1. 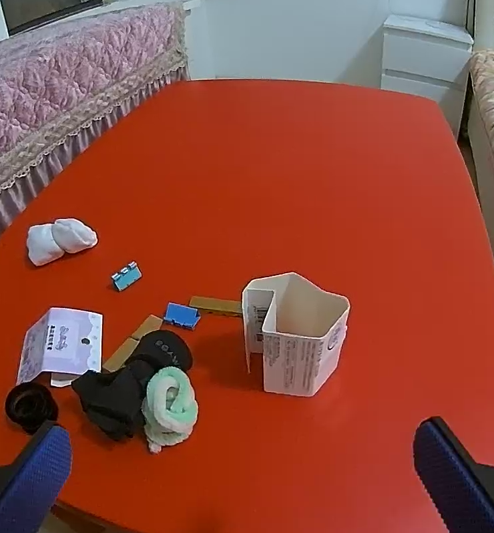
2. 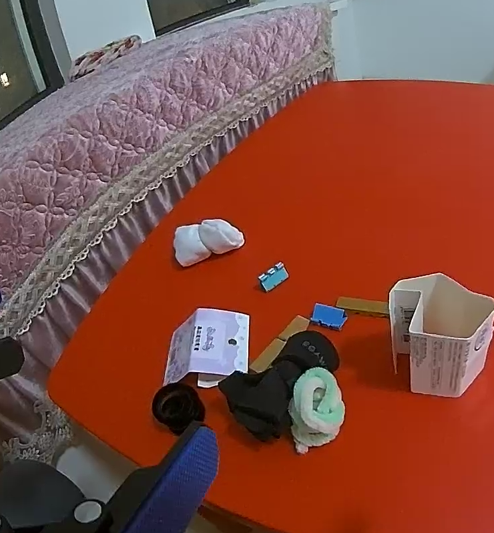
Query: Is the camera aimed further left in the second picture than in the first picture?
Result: yes
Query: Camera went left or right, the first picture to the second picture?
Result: left
